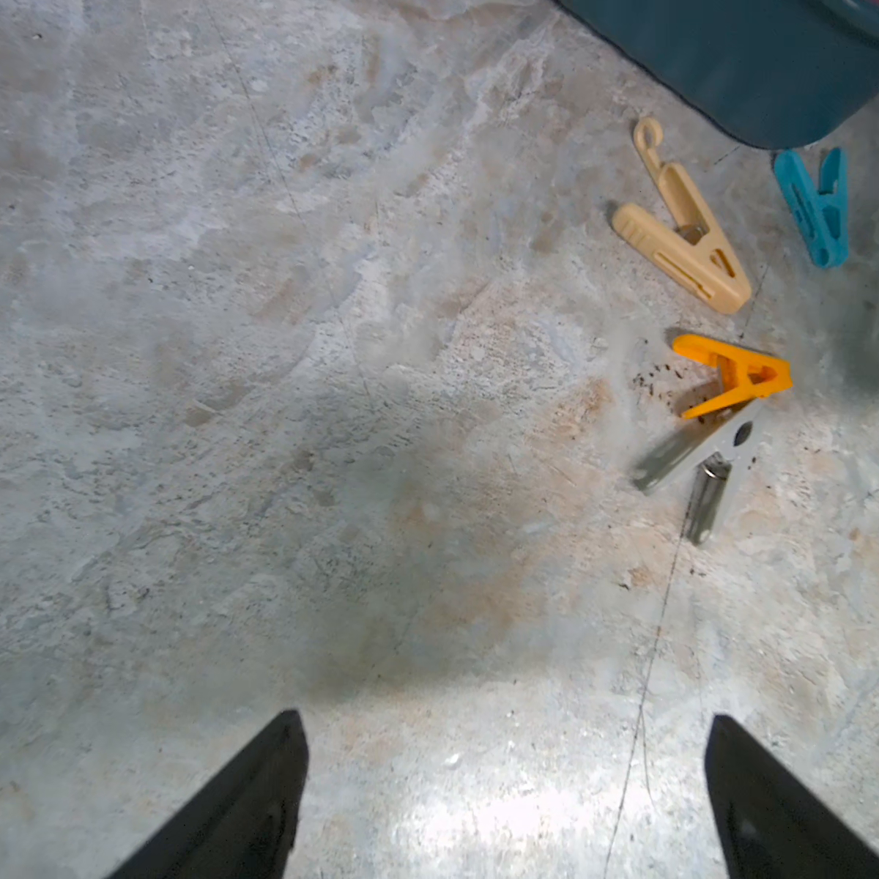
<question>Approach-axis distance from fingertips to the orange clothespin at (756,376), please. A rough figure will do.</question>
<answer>5 in</answer>
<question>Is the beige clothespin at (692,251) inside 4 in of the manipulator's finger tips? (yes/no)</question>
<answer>no</answer>
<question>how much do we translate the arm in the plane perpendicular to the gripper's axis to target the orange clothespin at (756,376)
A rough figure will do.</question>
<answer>right by 4 in, up by 1 in</answer>
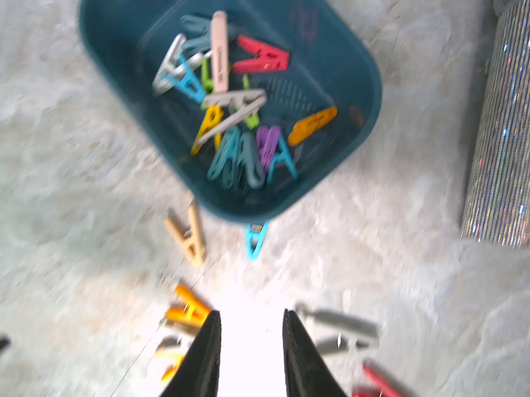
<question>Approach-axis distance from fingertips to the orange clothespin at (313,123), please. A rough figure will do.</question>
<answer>6 in</answer>
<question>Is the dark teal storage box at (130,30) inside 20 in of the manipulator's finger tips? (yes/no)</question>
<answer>yes</answer>
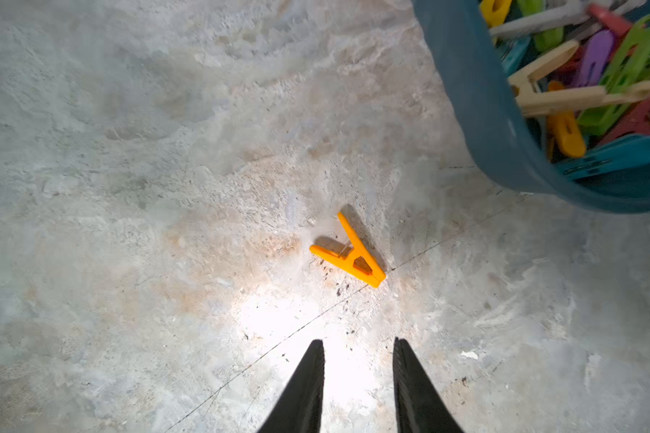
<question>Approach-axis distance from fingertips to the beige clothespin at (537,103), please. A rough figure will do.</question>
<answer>3 in</answer>
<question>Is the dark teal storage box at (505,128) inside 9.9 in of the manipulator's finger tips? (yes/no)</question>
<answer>yes</answer>
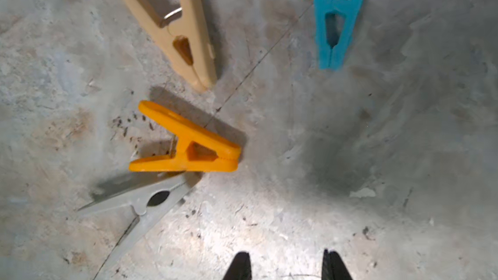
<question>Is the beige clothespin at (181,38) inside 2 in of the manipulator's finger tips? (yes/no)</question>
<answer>no</answer>
